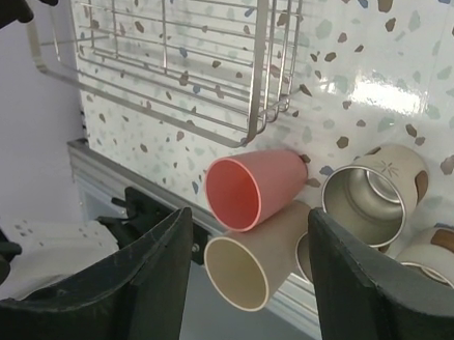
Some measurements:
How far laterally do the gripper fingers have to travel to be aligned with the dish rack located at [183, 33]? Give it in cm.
left by 8.9
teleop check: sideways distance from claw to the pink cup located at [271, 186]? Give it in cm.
right by 1.9
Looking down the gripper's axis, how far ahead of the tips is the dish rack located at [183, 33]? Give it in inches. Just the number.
15.5
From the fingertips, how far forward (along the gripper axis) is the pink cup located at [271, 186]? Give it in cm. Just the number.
16.7
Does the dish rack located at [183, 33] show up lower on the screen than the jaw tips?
no
